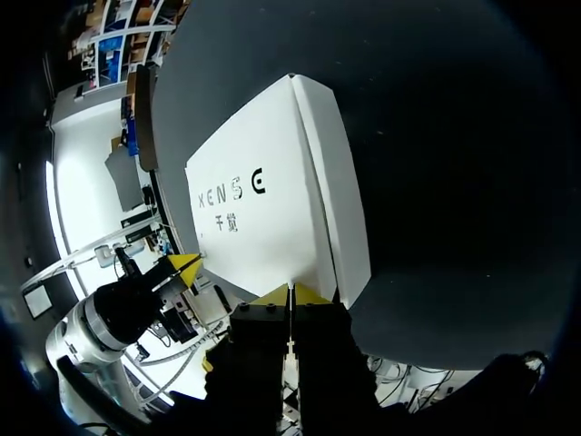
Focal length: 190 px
Prompt: depth check: point (302, 62) vs point (205, 233), which is farther
Response: point (205, 233)

Prompt: depth check: point (189, 300) vs point (283, 144), which is farther
Response: point (189, 300)

Prompt: Is the gap between the camera and point (365, 78) smaller than 50mm? Return a boolean.
Response: false

Prompt: How much distance separates the camera from point (347, 103) (millimetres)?
Response: 102mm

Prompt: Checking: how far is point (394, 142) from my camera right now (millimetres)?
Response: 92mm

Prompt: Estimate the real-world distance between point (205, 233) and point (394, 142). [millimetres]
Response: 195mm

Prompt: What is the direct line distance between point (302, 62) and point (283, 144) (millimetres)?
Response: 82mm

